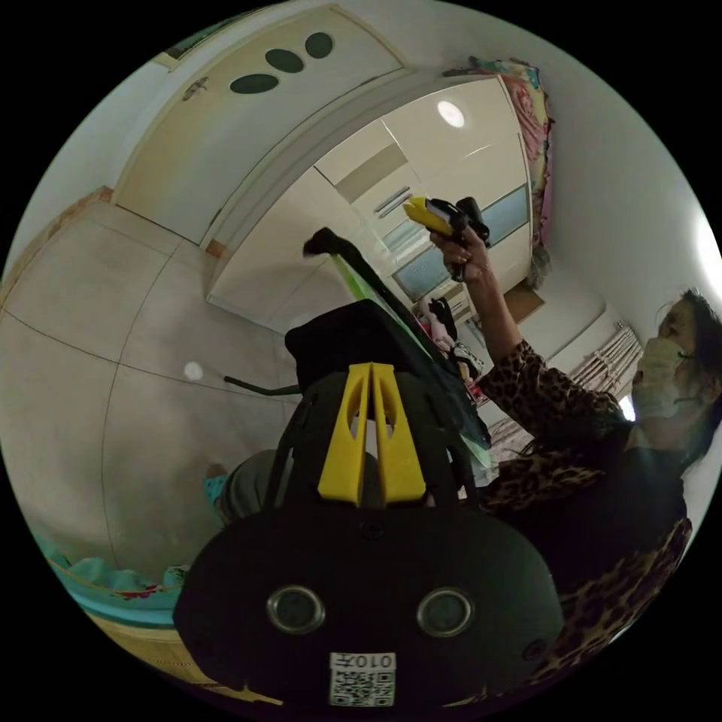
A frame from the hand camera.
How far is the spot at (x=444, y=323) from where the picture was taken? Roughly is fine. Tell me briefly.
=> 196 cm, roughly.
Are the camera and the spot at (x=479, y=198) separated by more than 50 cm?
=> Yes
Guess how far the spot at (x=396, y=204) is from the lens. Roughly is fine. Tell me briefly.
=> Close to 115 cm.
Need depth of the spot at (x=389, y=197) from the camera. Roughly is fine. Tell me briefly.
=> 109 cm or so.
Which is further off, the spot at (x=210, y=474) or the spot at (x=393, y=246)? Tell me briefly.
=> The spot at (x=393, y=246).
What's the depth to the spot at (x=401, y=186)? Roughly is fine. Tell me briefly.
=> Looks like 104 cm.
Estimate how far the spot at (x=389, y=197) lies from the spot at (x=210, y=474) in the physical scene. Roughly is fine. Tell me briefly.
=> 187 cm or so.
